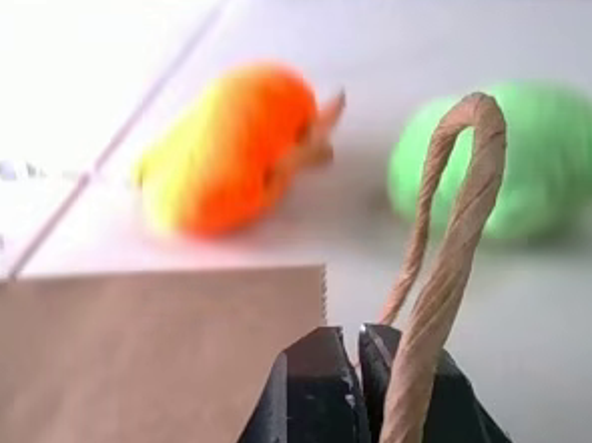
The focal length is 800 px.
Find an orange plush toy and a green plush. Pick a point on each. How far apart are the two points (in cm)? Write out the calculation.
Orange plush toy: pixel (223, 167), depth ≈ 32.6 cm
Green plush: pixel (572, 151), depth ≈ 30.4 cm
Offset in the image plane ≈ 13.6 cm
Depth offset = 32.6 − 30.4 = 2.2 cm
Straight-line distance = √(offset in the image plane² + depth offset²) = √(13.6² + 2.2²) = 13.8 cm
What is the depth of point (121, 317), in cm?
28.5
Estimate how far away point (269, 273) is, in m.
0.312
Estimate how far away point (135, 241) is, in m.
0.342
